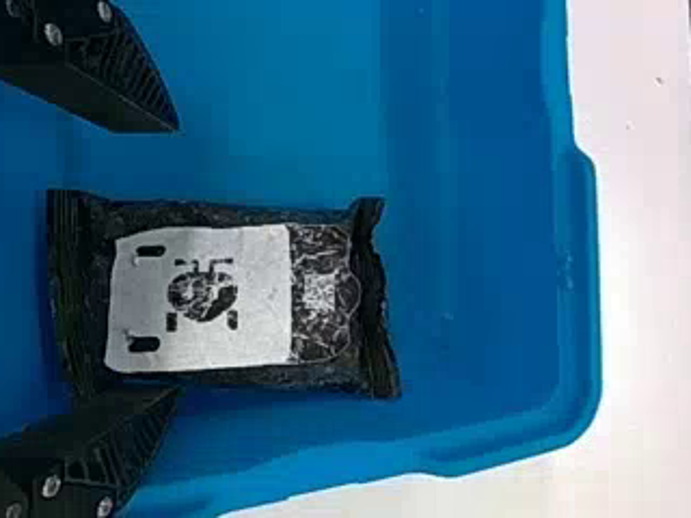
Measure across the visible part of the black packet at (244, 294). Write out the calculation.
Real size ≈ 13.1 cm
Opposite edges: (50, 293), (384, 295)
Apparent size = √((384 − 50)² + (295 − 293)²) = 334 px
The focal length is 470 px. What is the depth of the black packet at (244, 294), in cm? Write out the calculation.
Distance from the camera = focal length × real size / apparent size = 470 × 13.1 / 334 = 18.4 cm
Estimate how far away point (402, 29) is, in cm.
24.3
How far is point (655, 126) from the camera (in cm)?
30.5
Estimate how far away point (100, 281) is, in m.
0.171
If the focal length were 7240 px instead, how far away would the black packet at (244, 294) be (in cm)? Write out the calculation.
Distance from the camera = focal length × real size / apparent size = 7240 × 13.1 / 334 = 284.0 cm
